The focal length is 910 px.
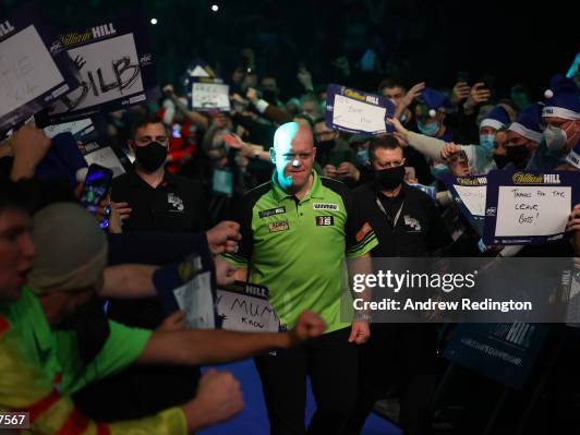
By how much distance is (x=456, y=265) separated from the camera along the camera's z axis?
6595 mm

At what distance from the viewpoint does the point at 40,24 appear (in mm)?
4113

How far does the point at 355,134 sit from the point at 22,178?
538 centimetres

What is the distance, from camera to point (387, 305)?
20.6 feet

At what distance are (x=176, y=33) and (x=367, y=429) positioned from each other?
15.3 meters

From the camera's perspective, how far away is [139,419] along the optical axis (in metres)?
2.84

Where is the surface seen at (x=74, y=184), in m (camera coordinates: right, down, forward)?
(-1.00, -0.15, 4.23)

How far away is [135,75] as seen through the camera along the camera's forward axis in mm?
5120

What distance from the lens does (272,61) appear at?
17.5 m

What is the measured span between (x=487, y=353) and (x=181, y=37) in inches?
609

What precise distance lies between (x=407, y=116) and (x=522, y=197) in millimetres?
3448

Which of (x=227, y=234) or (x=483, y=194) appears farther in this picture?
(x=483, y=194)

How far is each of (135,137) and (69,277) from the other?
12.0ft

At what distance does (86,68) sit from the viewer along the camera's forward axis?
5.00 meters

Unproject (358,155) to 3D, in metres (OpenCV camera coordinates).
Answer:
(0.64, -0.58, 8.53)

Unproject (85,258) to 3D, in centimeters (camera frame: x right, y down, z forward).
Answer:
(-61, 12, 270)

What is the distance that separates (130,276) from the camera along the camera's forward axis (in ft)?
11.0

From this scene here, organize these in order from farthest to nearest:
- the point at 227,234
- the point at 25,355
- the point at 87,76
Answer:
the point at 87,76 > the point at 227,234 > the point at 25,355

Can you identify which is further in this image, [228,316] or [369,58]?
[369,58]

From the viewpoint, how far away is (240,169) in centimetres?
1423

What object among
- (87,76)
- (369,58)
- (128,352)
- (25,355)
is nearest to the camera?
(25,355)

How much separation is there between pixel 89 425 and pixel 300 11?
1523cm

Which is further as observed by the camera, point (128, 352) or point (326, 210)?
point (326, 210)
